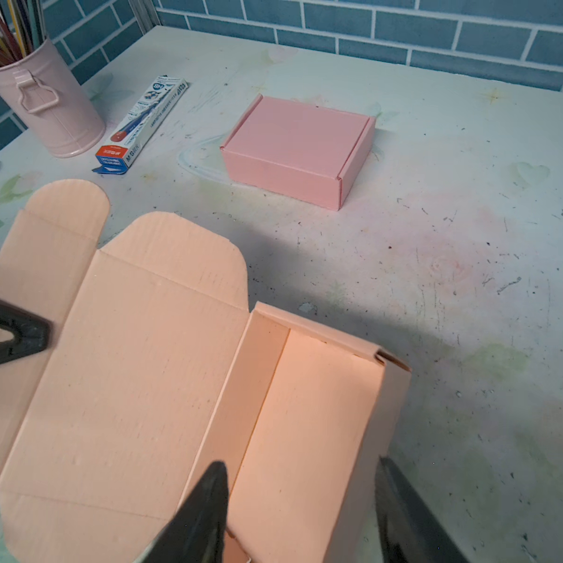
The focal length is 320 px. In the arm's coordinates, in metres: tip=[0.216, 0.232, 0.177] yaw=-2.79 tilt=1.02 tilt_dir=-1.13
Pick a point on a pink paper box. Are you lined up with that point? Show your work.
Pink paper box: pixel (295, 149)
Going straight down, the gripper lands at: (318, 489)
Offset right in the image ≈ -0.013 m
Offset up in the image ≈ 0.308 m
Image right, in the arm's axes = (cos(yaw), sin(yaw)) = (cos(-2.79), sin(-2.79)) = (-0.939, -0.344)
Image up, in the arm's axes = (-sin(yaw), cos(yaw)) = (0.344, -0.939)
Move = offset right × image right + offset up × image up = -0.013 × (-0.939, -0.344) + 0.308 × (0.344, -0.939) = (0.118, -0.285) m
Goal = tip + move = (0.216, 0.232) + (0.118, -0.285) = (0.334, -0.053) m
Length of the move = √(0.118² + (-0.285)²) = 0.308 m
Lined up (within 0.02 m)? 0.308 ≥ 0.02, so no
